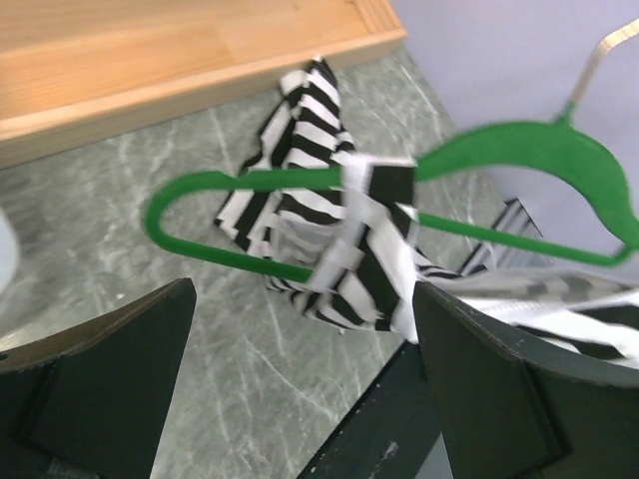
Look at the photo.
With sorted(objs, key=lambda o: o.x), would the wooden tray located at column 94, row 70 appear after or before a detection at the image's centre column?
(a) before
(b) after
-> a
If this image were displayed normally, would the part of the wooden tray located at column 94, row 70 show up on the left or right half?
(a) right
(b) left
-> b
